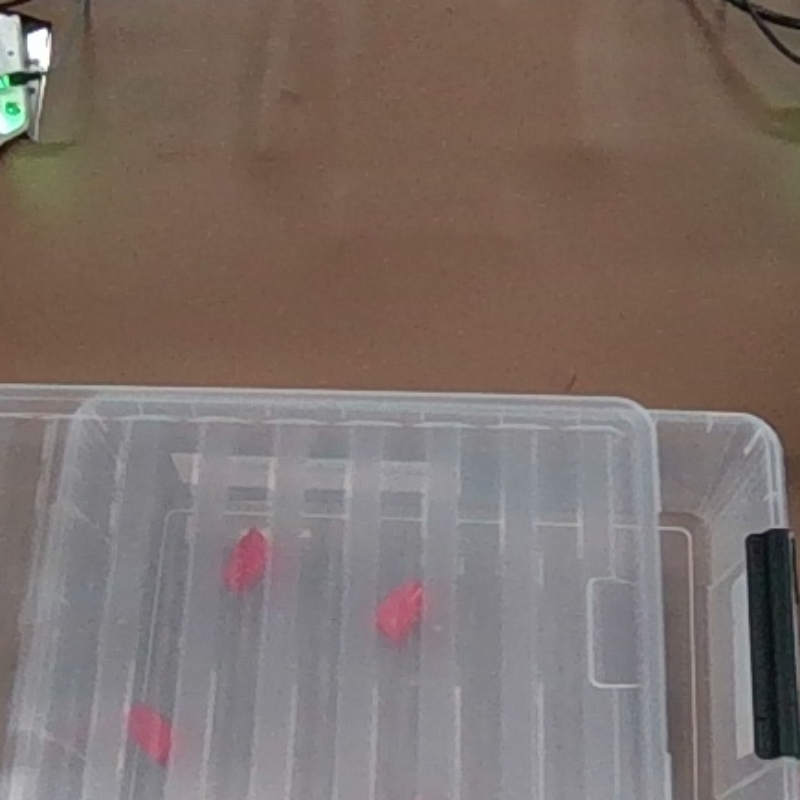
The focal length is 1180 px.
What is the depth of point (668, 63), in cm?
134.3
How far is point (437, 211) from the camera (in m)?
1.265
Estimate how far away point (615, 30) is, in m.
1.357
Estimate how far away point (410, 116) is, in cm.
131.2
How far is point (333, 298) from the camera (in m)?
1.244
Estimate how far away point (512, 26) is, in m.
1.351
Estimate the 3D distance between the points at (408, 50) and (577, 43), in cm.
19.1
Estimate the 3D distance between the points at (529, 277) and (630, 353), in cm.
13.5
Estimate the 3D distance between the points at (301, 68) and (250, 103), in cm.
7.0
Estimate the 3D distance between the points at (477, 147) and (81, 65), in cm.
46.9
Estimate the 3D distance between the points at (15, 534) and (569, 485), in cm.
44.8
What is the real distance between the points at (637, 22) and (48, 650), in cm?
97.5
